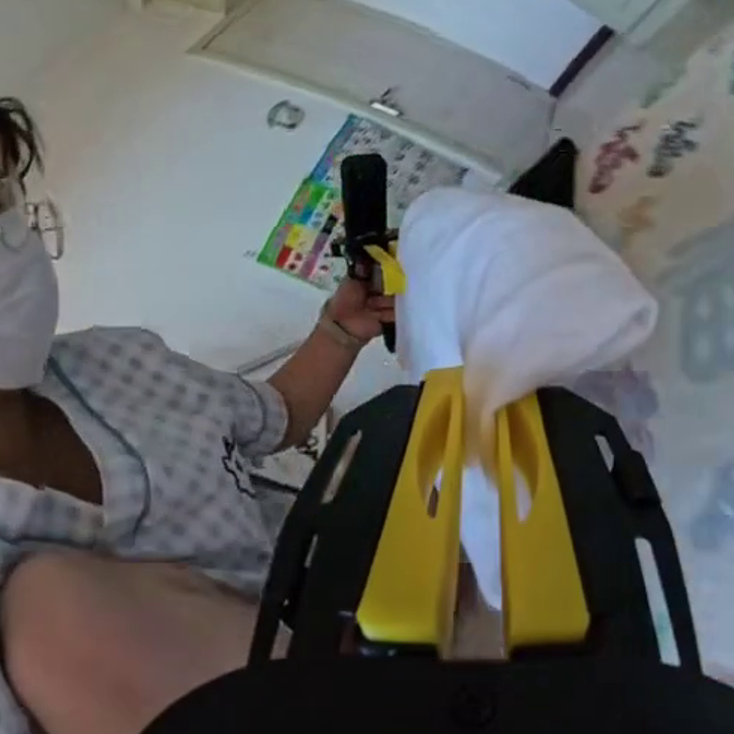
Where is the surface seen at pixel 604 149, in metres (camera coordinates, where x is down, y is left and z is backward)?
(-0.313, -0.312, -0.479)

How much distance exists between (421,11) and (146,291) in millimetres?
2251

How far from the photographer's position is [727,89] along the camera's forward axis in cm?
25.3

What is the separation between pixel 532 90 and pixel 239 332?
2.394m

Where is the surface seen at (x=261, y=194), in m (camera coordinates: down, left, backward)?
(-0.796, 0.521, -1.914)

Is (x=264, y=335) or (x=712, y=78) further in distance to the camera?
(x=264, y=335)

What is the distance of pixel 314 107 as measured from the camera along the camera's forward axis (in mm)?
2027

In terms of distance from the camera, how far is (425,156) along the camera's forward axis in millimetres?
2081

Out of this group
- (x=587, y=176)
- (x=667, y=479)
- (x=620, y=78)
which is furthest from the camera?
(x=620, y=78)

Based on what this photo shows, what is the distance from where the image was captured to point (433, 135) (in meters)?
2.097

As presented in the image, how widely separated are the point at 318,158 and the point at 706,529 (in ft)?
7.138

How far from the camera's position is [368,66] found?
2.135 m

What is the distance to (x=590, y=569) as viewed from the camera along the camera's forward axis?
58mm

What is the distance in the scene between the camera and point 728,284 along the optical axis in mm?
212

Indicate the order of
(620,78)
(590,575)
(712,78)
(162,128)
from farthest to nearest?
(162,128) > (620,78) > (712,78) > (590,575)

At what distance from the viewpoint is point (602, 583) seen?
0.055m

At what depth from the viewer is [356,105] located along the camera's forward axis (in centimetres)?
205.1

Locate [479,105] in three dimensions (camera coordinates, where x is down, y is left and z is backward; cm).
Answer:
(-160.4, -59.9, -224.0)

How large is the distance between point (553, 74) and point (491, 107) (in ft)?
1.803

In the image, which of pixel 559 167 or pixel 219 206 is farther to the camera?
pixel 219 206

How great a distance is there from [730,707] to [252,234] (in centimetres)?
204.2

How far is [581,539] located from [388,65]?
9.057ft
